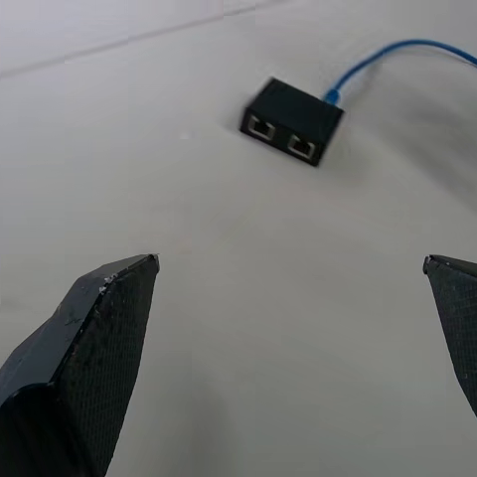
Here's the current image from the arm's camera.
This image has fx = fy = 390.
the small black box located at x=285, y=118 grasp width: 5 cm
